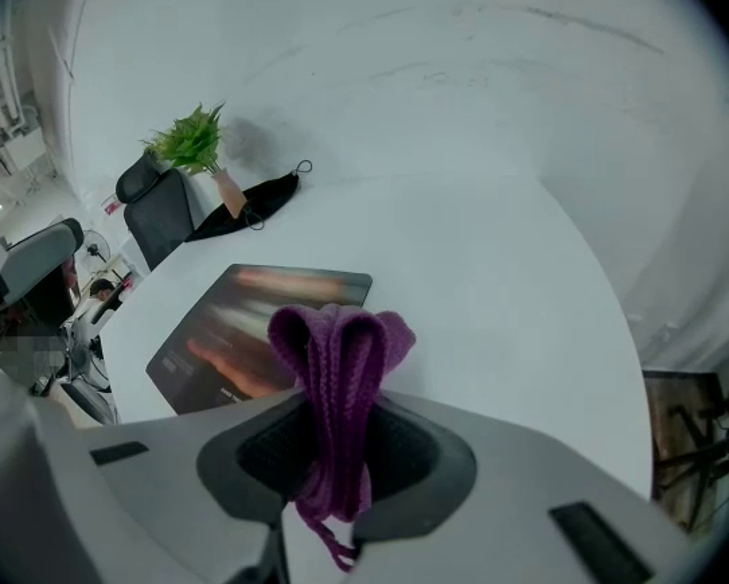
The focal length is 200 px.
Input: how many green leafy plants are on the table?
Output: there's one green leafy plant on the table.
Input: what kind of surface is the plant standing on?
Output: a white tabletop
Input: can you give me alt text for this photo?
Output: a gripper holds a folded purple cloth over a white table, with an office area in the background.
Input: Need depth of the cloth at <339, 345> from the camera. In centimetres, please. Digits only.
Output: 9.1
